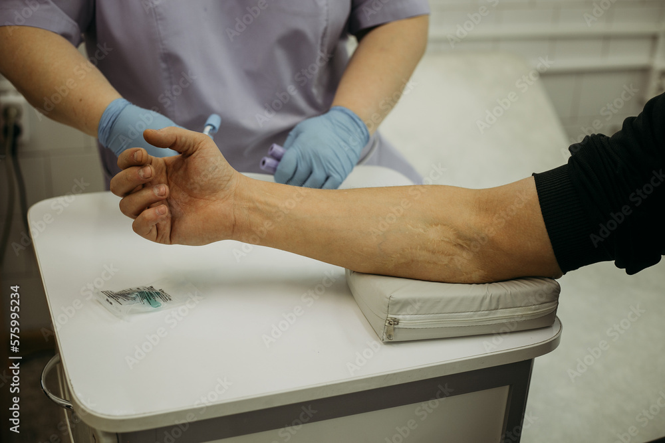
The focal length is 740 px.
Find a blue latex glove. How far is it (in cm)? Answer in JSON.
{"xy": [322, 150], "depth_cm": 104.0}
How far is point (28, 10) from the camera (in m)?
1.01
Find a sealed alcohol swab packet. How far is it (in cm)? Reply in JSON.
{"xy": [147, 297], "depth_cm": 81.6}
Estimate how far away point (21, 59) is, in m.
1.02
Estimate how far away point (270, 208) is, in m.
0.88
